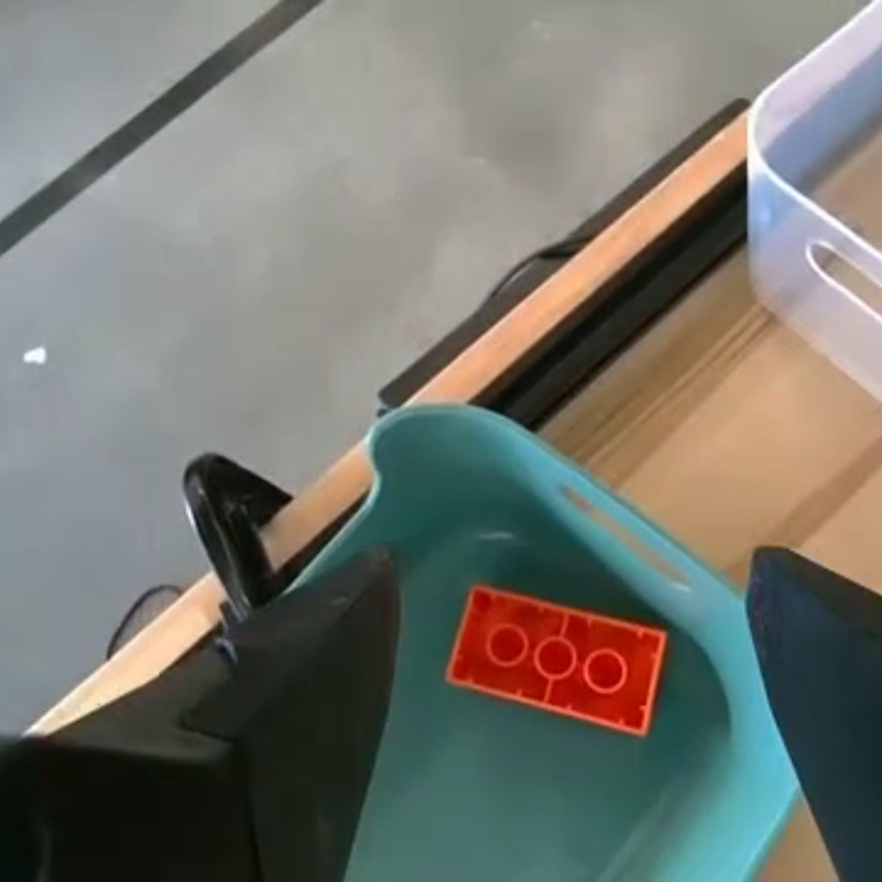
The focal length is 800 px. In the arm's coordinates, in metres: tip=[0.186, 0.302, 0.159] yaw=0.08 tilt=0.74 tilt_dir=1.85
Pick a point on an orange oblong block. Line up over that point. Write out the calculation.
Orange oblong block: at (564, 660)
Where the gripper would land: (637, 682)
Gap right in the picture ≈ -0.022 m
Gap up in the picture ≈ 0.008 m
Picture right, in the arm's axes = (cos(yaw), sin(yaw)) = (cos(0.08), sin(0.08)) = (0.997, 0.080)
Picture up, in the arm's axes = (-sin(yaw), cos(yaw)) = (-0.080, 0.997)
Move = gap right × picture right + gap up × picture up = -0.022 × (0.997, 0.080) + 0.008 × (-0.080, 0.997) = (-0.023, 0.006) m
Target = tip + move = (0.186, 0.302) + (-0.023, 0.006) = (0.163, 0.308) m
Distance to move = √((-0.023)² + 0.006²) = 0.024 m
Lined up already (within 0.02 m)? 0.024 ≥ 0.02, so no
